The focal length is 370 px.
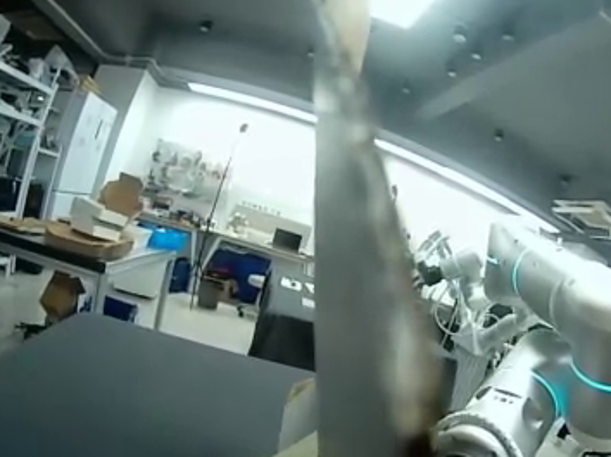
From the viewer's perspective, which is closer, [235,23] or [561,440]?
[561,440]

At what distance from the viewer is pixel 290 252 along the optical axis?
430.4 cm

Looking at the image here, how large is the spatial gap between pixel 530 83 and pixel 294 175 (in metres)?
3.173

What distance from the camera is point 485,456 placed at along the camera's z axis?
247mm

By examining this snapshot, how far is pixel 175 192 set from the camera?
465.6 cm

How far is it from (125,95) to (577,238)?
22.223 feet

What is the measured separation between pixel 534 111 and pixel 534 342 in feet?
13.572

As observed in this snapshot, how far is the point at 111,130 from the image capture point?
3.960 m

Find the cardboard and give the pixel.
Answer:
(358, 400)

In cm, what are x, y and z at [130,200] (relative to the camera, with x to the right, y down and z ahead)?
(-71.4, -14.2, 137.1)

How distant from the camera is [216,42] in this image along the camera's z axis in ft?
13.887

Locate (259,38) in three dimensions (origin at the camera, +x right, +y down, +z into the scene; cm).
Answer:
(-59.9, -245.0, 415.5)

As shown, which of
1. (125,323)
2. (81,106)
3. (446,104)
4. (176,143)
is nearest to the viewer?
(125,323)

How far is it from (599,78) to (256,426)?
142.62 inches

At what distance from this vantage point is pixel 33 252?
111.2 cm

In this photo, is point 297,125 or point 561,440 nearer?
point 561,440

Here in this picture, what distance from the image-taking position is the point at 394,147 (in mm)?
4796

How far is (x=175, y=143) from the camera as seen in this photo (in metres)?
4.690
